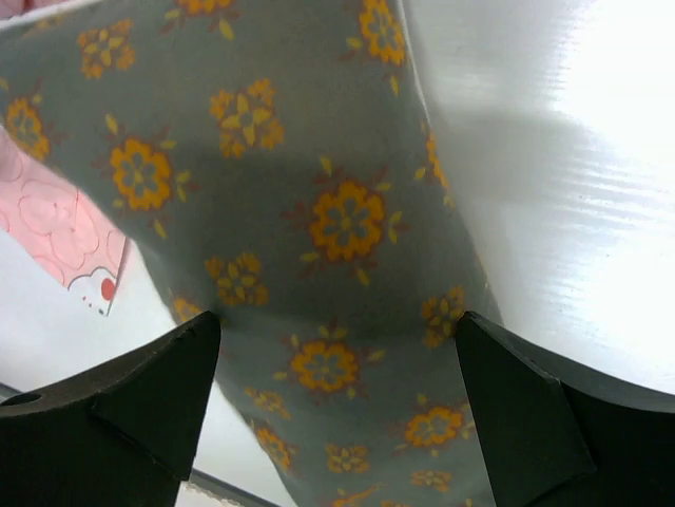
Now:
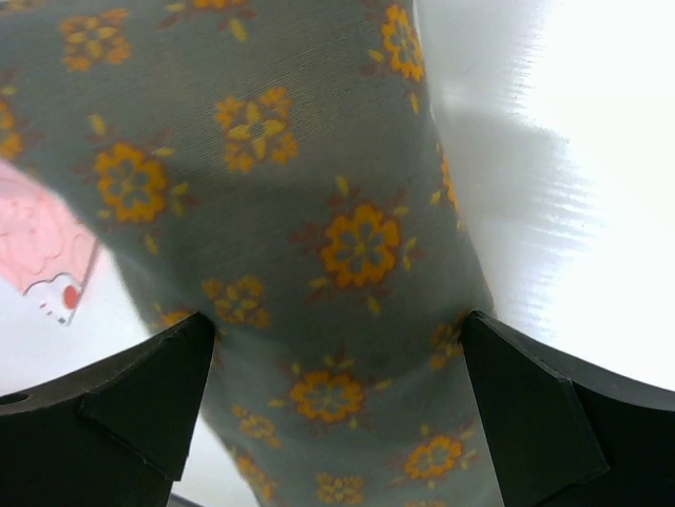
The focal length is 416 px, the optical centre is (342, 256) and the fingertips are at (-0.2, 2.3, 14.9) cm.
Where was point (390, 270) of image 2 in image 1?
[377, 243]
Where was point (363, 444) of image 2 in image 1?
[363, 412]
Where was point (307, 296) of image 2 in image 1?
[300, 270]
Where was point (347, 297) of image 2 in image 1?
[337, 270]
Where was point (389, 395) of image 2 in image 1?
[383, 366]
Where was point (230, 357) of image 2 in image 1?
[236, 336]
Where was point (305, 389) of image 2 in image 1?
[304, 360]
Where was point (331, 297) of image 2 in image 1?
[322, 270]
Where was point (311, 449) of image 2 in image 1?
[317, 418]
